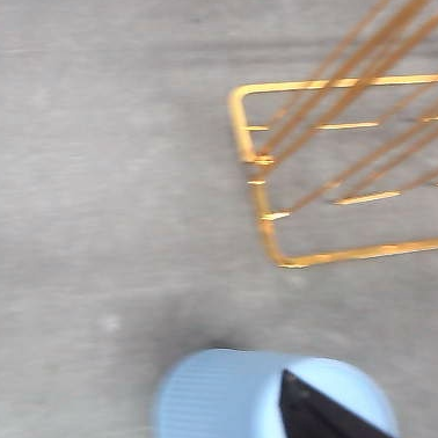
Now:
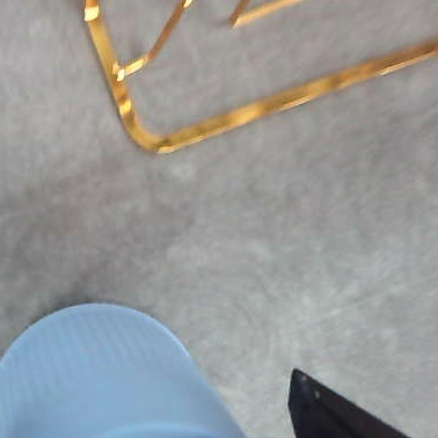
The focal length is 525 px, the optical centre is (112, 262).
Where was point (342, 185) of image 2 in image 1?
[395, 311]
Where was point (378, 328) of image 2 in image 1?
[413, 408]
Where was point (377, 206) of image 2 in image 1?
[416, 329]
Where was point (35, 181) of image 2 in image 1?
[211, 268]
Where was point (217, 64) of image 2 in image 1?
[325, 224]
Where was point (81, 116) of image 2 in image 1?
[243, 237]
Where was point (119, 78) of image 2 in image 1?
[268, 220]
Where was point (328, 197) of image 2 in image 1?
[386, 316]
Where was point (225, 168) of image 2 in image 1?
[324, 285]
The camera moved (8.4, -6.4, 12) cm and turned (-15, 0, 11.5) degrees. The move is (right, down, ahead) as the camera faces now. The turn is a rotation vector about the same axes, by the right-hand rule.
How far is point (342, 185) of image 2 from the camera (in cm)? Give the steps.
Same point in image 1: (395, 311)
Lens distortion: small
With the camera's turn undone = (395, 311) rotated by (15, 0, -11.5) degrees = (392, 114)
Parallax in y = 114 - 185 = -71 px
Pixels from centre = 114 - 262 = -148 px
Depth = (focal length * move down - pixels from centre * move ahead) / parallax = (525 * (-6.4) - (-148) * 12) / (-71) = (-3360 - (-1776)) / (-71) = -1584 / (-71) = 22.3 cm
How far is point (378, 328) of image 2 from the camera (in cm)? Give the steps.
Same point in image 1: (413, 408)
Lens distortion: small
With the camera's turn undone = (413, 408) rotated by (15, 0, -11.5) degrees = (415, 207)
Parallax in y = 207 - 328 = -121 px
Pixels from centre = 207 - 262 = -55 px
Depth = (focal length * move down - pixels from centre * move ahead) / parallax = (525 * (-6.4) - (-55) * 12) / (-121) = (-3360 - (-660)) / (-121) = -2700 / (-121) = 22.3 cm
